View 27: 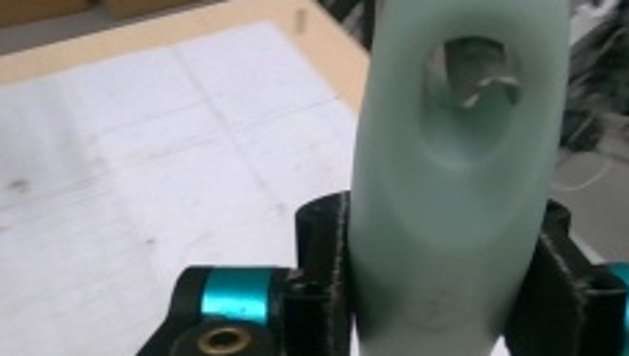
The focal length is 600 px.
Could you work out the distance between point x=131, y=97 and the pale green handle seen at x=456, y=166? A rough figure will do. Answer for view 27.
I get 668 millimetres.

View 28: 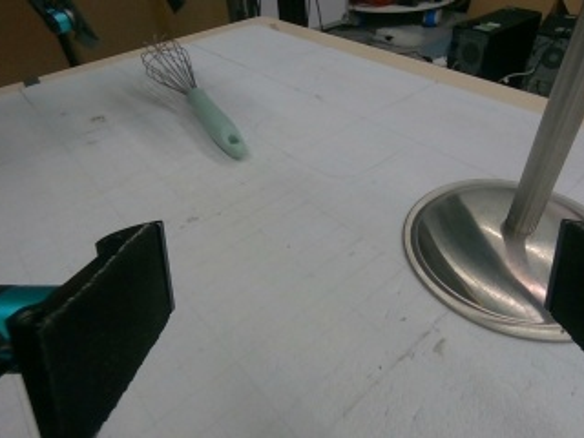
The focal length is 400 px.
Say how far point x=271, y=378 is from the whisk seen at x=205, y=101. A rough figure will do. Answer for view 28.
Close to 307 millimetres.

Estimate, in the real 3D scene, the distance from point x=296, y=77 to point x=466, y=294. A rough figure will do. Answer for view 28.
~377 millimetres

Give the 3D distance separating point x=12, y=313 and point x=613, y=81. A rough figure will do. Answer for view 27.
About 1626 millimetres apart.

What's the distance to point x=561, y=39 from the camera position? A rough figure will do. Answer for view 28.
Somewhere near 1393 millimetres.

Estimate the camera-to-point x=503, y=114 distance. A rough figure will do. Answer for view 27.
I'd say 70 millimetres.

